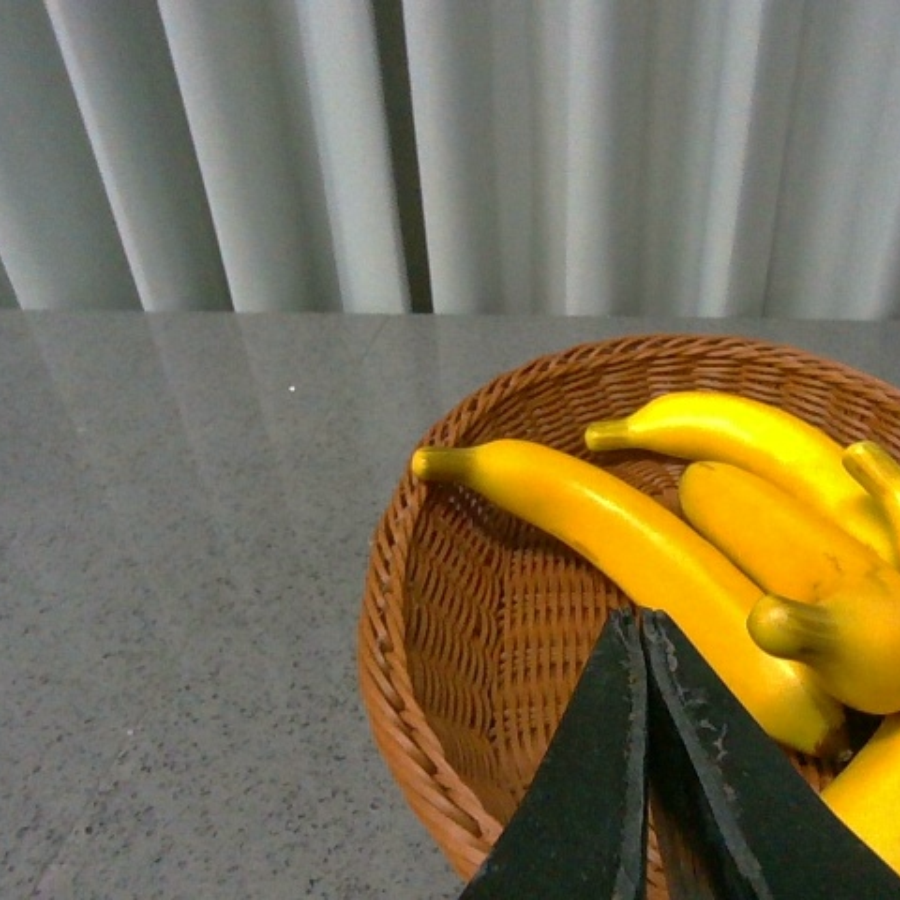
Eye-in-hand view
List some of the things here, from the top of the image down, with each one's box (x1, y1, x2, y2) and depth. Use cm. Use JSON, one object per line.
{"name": "yellow banana", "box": [585, 392, 896, 562], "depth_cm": 36.9}
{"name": "yellow banana", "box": [411, 439, 846, 756], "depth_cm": 30.0}

